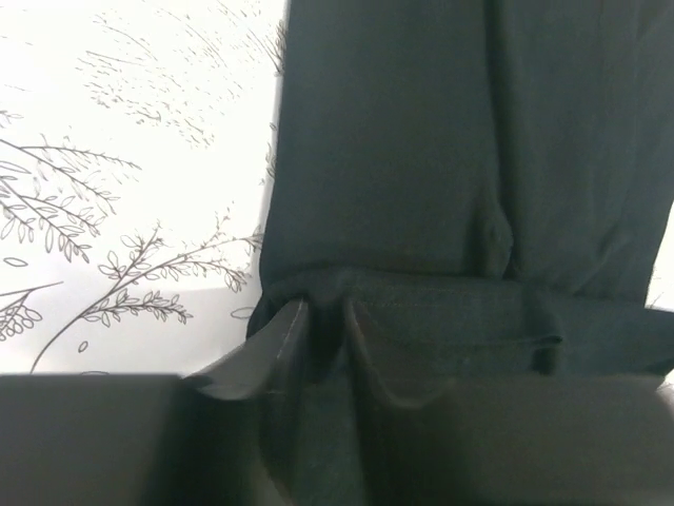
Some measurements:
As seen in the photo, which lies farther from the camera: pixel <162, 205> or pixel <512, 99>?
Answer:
pixel <512, 99>
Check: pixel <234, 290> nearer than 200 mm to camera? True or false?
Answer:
True
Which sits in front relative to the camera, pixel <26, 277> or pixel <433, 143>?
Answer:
pixel <26, 277>
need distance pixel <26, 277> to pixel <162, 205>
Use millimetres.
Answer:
47
